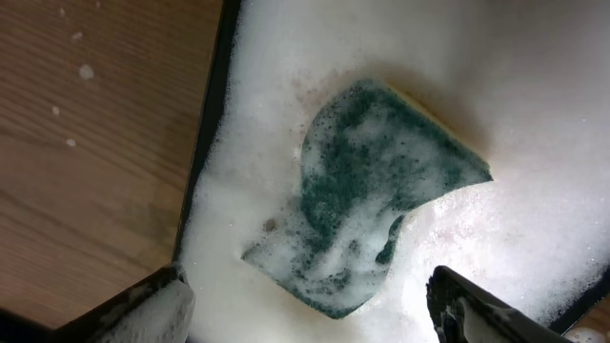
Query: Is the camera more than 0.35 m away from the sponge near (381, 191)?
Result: no
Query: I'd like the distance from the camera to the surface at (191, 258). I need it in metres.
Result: 0.224 m
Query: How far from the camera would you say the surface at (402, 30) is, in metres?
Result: 0.143 m
